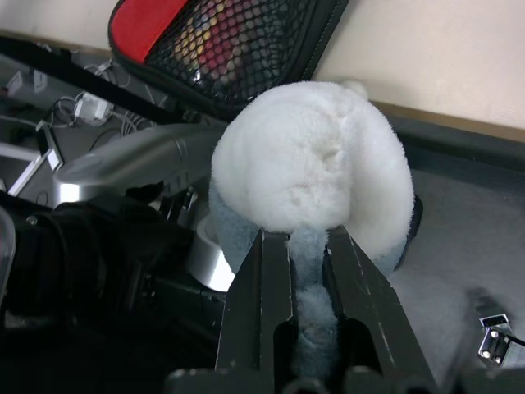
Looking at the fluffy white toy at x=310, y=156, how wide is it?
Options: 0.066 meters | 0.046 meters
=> 0.066 meters
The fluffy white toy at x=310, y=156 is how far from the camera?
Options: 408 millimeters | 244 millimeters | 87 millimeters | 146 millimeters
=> 87 millimeters
